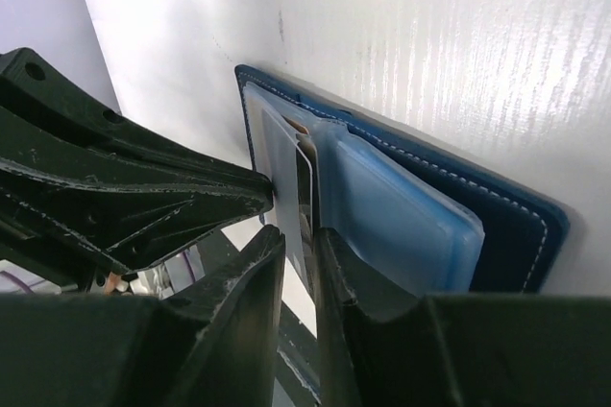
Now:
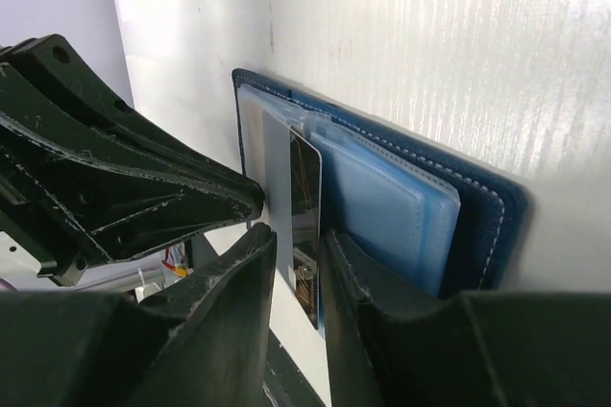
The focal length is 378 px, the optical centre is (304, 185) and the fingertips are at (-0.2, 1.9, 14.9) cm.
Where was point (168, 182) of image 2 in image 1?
[179, 192]
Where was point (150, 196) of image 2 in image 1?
[160, 205]
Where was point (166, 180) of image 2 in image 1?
[177, 191]
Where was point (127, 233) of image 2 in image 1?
[140, 242]
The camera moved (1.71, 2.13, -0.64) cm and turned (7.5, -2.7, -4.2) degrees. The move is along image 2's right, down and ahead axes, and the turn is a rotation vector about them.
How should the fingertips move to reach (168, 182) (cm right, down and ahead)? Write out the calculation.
In image 1: (179, 192)
Lens distortion: small
Corrected for the turn = (179, 192) rotated by (-7.5, 2.7, 4.2) degrees = (195, 233)
Shift in y = 233 - 182 = 51 px
Pixels from centre = 233 - 185 = 48 px
Depth = (focal length · move down - pixels from centre · move ahead) / shift = (378 · 2.13 - 48 · (-0.64)) / 51 = (805.14 - (-30.72)) / 51 = 835.86 / 51 = 16.4 cm
Right of the camera = (x - centre x) · depth / focal length = (168 - 304) · 16.4 / 378 = -5.9 cm
Down from the camera = (y - centre y) · depth / focal length = (182 - 185) · 16.4 / 378 = -0.1 cm
Offset = (right, down, depth) - fingertips = (-5.9, -0.1, 16.4) - (-0.2, 1.9, 14.9) = (-5.7, -2.0, 1.5) cm
Between the fingers? no
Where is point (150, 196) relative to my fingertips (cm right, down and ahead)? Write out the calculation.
In image 1: (160, 205)
Lens distortion: small
Corrected for the turn = (160, 205) rotated by (-7.5, 2.7, 4.2) degrees = (175, 244)
Shift in y = 244 - 196 = 48 px
Pixels from centre = 244 - 185 = 59 px
Depth = (focal length · move down - pixels from centre · move ahead) / shift = (378 · 2.13 - 59 · (-0.64)) / 48 = (805.14 - (-37.76)) / 48 = 842.9 / 48 = 17.6 cm
Right of the camera = (x - centre x) · depth / focal length = (150 - 304) · 17.6 / 378 = -7.2 cm
Down from the camera = (y - centre y) · depth / focal length = (196 - 185) · 17.6 / 378 = 0.5 cm
Offset = (right, down, depth) - fingertips = (-7.2, 0.5, 17.6) - (-0.2, 1.9, 14.9) = (-7.0, -1.4, 2.7) cm
Between the fingers? no
